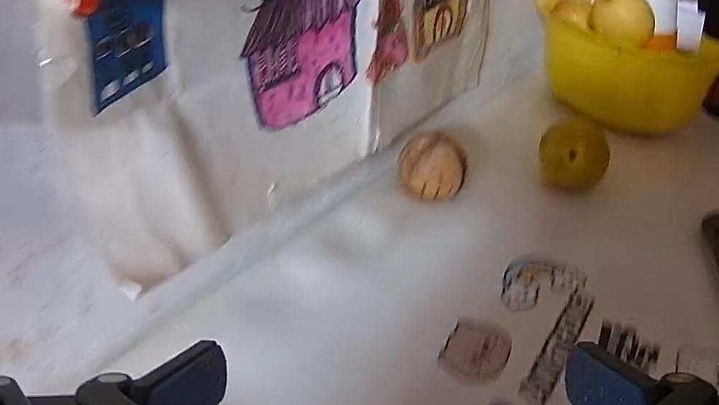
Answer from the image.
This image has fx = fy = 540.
To move the yellow fruit @ 572,148 toward the middle of the image, do I slide it right or left? -> left
In the camera's image, would moving the round brown-mottled fruit @ 432,161 straight to the left head it toward the yellow fruit @ 572,148? -> no
